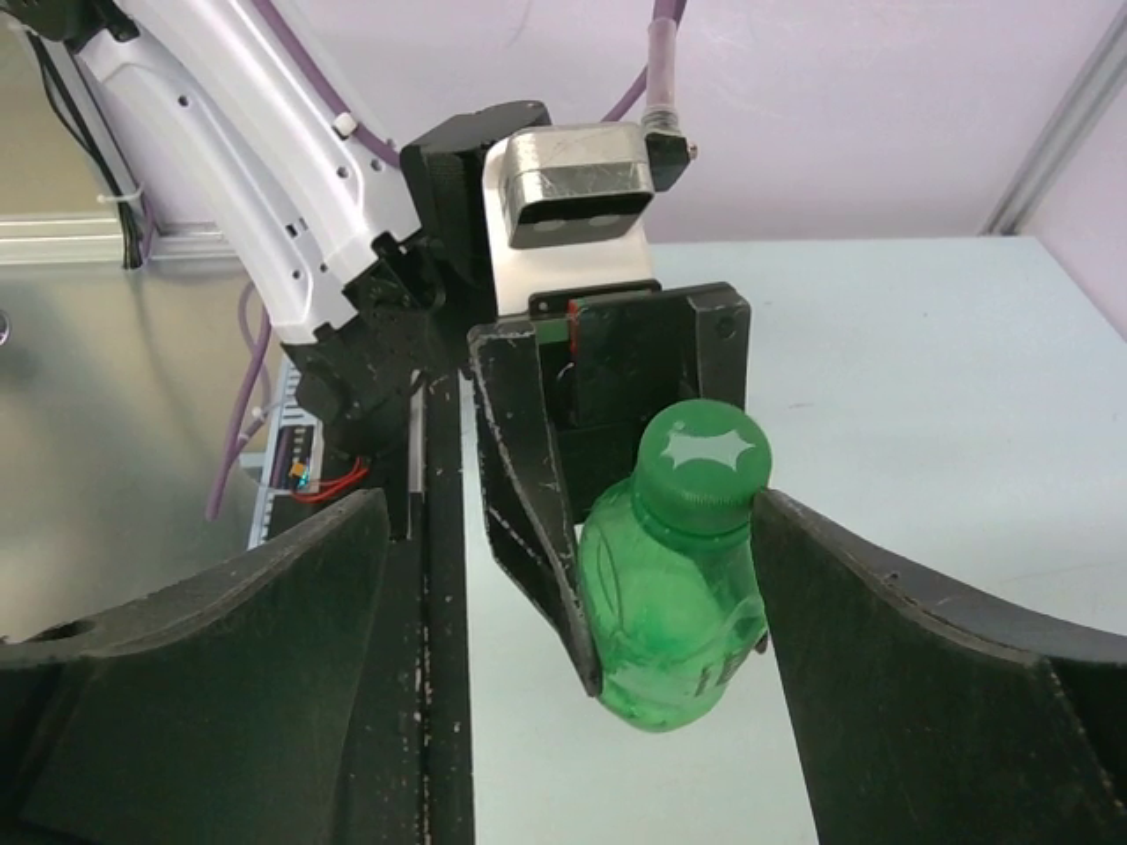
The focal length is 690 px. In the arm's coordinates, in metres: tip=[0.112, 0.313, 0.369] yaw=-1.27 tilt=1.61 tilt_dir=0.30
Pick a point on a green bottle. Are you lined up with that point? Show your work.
Green bottle: at (666, 576)
Spot straight below the gripper: (532, 837)
Error right in the picture ≈ 0.027 m
Error up in the picture ≈ -0.001 m
Picture right, in the arm's axes = (cos(yaw), sin(yaw)) = (cos(-1.27), sin(-1.27)) = (0.296, -0.955)
Picture up, in the arm's axes = (-sin(yaw), cos(yaw)) = (0.955, 0.296)
Move = error right × picture right + error up × picture up = 0.027 × (0.296, -0.955) + (-0.001) × (0.955, 0.296) = (0.007, -0.026) m
Goal = tip + move = (0.112, 0.313) + (0.007, -0.026) = (0.119, 0.287) m
Distance to move = √(0.007² + (-0.026)²) = 0.027 m
Lined up (within 0.02 m)? 0.027 ≥ 0.02, so no
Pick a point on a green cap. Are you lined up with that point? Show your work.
Green cap: at (701, 453)
Spot straight below the gripper: (532, 837)
Error right in the picture ≈ 0.030 m
Error up in the picture ≈ 0.009 m
Picture right, in the arm's axes = (cos(yaw), sin(yaw)) = (cos(-1.27), sin(-1.27)) = (0.296, -0.955)
Picture up, in the arm's axes = (-sin(yaw), cos(yaw)) = (0.955, 0.296)
Move = error right × picture right + error up × picture up = 0.030 × (0.296, -0.955) + 0.009 × (0.955, 0.296) = (0.017, -0.026) m
Goal = tip + move = (0.112, 0.313) + (0.017, -0.026) = (0.129, 0.287) m
Distance to move = √(0.017² + (-0.026)²) = 0.031 m
Lined up (within 0.02 m)? 0.031 ≥ 0.02, so no
